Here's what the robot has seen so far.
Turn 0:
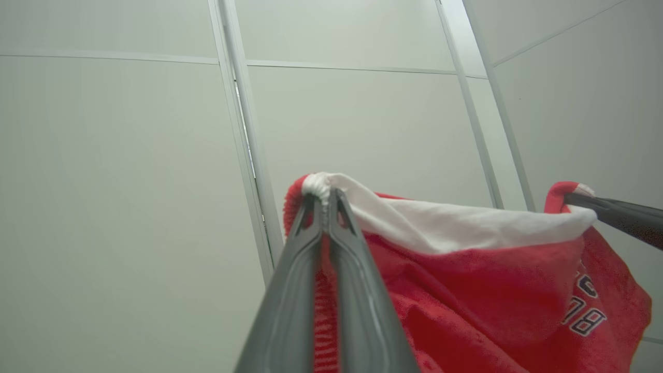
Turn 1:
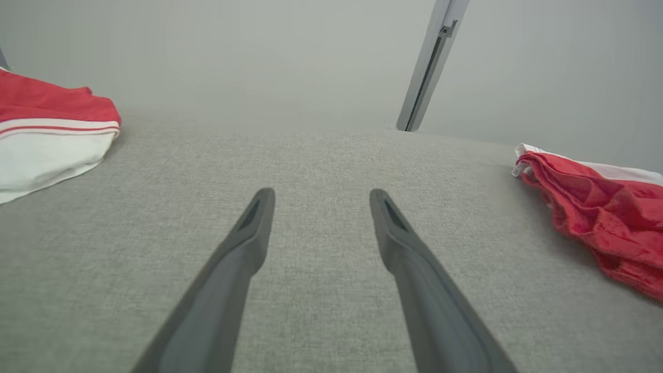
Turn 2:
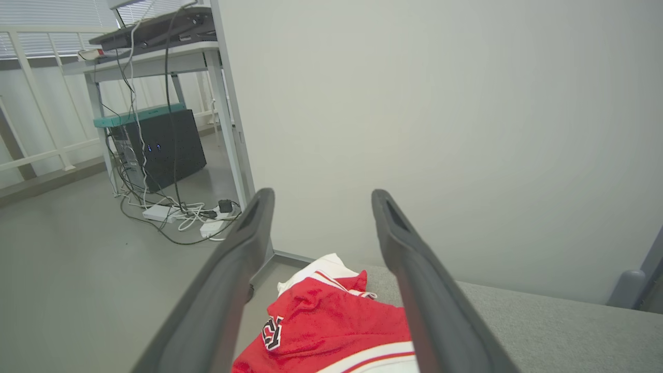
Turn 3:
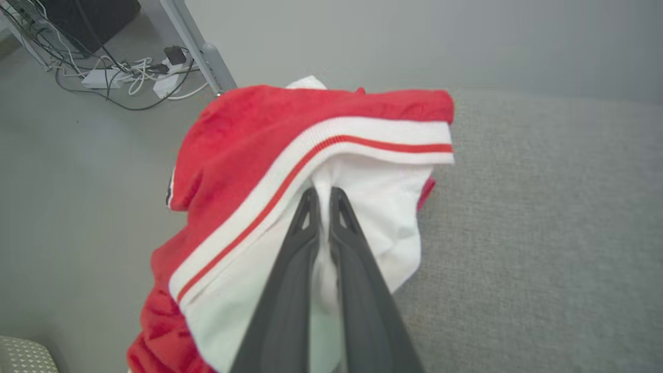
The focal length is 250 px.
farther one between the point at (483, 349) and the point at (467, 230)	point at (467, 230)
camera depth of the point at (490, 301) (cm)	13.3
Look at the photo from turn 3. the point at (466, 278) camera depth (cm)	14.2
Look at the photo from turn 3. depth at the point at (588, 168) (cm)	16.4
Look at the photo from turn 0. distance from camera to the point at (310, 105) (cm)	80.2
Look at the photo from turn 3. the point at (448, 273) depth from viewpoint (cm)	14.5
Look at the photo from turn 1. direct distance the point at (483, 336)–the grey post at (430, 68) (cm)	66.7
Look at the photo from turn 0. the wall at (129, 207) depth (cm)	54.6
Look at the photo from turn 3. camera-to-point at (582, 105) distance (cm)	19.7
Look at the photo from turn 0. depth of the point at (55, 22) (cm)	53.9
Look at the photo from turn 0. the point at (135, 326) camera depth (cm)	50.7
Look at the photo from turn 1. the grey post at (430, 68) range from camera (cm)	61.0
